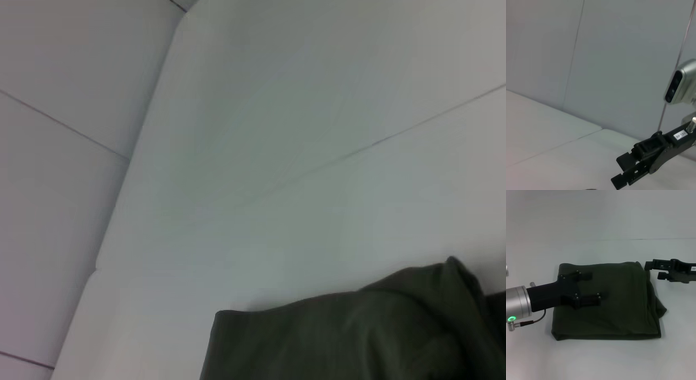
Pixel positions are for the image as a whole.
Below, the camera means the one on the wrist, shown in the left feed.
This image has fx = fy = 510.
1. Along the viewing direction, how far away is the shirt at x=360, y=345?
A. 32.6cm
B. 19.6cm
A
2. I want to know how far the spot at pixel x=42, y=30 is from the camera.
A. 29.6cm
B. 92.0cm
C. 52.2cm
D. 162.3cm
B
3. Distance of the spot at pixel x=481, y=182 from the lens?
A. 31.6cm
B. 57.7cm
A
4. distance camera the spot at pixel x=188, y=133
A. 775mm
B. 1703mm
A
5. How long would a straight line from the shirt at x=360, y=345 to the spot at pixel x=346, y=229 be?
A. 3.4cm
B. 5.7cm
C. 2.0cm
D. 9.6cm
D
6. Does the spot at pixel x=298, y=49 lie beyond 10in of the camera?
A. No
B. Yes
B
